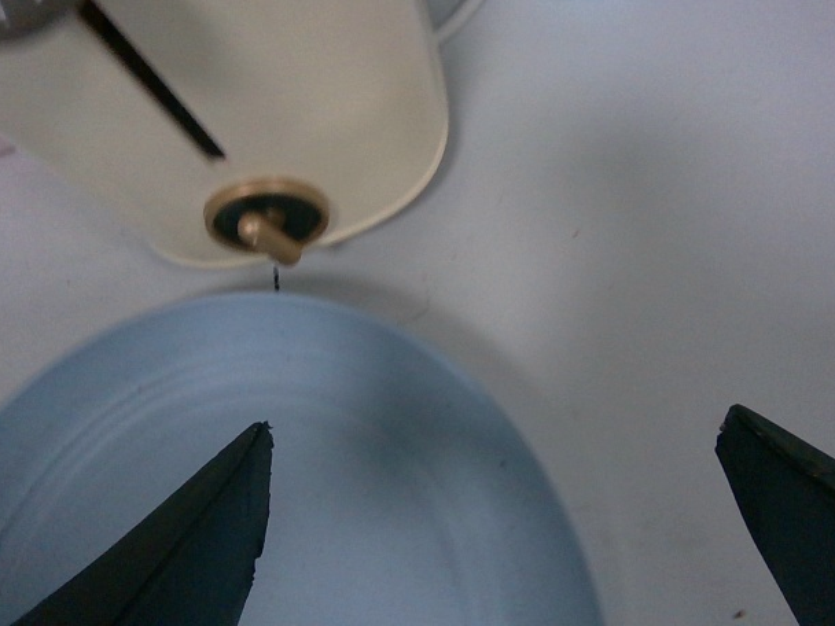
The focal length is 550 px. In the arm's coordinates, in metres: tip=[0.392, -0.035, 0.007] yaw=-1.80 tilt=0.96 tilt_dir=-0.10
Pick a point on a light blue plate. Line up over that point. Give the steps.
Light blue plate: pixel (416, 512)
Where the gripper would land: (494, 470)
Error right in the image ≈ -0.025 m
Error up in the image ≈ -0.010 m
Image right, in the arm's axes = (cos(yaw), sin(yaw)) = (cos(-1.80), sin(-1.80)) = (-0.227, -0.974)
Image up, in the arm's axes = (-sin(yaw), cos(yaw)) = (0.974, -0.227)
Move = error right · image right + error up · image up = -0.025 · (-0.227, -0.974) + (-0.010) · (0.974, -0.227) = (-0.004, 0.027) m
New position = tip + move = (0.392, -0.035) + (-0.004, 0.027) = (0.388, -0.008) m
Distance to move = √((-0.004)² + 0.027²) = 0.027 m
Lined up before moving (within 0.02 m)? 0.027 ≥ 0.02, so no
